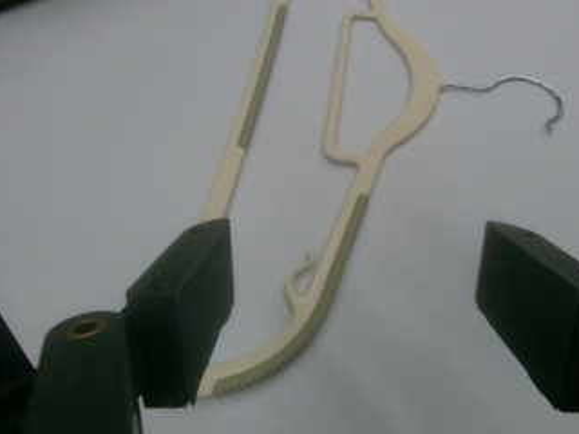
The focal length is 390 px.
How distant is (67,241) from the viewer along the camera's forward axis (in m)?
0.209

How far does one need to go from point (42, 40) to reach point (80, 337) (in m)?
0.315

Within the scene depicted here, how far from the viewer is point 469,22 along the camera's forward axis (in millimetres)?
301

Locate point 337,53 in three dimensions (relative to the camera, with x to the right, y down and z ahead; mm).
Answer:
(35, -119, 284)

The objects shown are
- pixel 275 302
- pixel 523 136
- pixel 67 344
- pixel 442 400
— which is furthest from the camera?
pixel 523 136

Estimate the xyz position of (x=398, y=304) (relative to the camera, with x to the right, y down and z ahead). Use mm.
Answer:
(52, 42, 183)

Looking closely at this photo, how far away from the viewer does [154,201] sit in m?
0.220

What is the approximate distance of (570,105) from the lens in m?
0.249

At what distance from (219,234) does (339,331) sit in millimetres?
106

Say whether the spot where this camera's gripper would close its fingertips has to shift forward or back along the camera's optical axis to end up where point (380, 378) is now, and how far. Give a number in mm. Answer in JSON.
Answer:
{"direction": "forward", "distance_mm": 54}

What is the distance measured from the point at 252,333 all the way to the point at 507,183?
0.164 meters

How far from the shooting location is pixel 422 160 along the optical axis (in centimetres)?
22.8

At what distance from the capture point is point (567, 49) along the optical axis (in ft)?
0.919

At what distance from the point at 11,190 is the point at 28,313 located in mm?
78

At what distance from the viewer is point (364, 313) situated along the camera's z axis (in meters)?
0.181

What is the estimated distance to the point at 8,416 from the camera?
0.170 m

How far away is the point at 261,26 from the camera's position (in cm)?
30.4

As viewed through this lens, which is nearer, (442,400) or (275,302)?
(442,400)

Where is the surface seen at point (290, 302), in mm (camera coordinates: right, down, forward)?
(1, 40, 185)

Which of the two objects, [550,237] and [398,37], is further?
[398,37]

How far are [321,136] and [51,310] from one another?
16.7 cm

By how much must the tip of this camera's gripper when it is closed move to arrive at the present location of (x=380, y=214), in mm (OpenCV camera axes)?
(32, -8, 98)

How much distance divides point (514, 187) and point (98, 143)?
0.246 meters

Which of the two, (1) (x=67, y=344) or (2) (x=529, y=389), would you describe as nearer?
(1) (x=67, y=344)

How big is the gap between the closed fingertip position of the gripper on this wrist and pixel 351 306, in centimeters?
8.1

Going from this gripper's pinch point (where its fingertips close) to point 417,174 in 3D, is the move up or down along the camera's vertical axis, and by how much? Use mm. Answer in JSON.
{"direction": "up", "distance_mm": 31}

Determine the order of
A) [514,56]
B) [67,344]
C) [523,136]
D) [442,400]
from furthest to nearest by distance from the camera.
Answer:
1. [514,56]
2. [523,136]
3. [442,400]
4. [67,344]
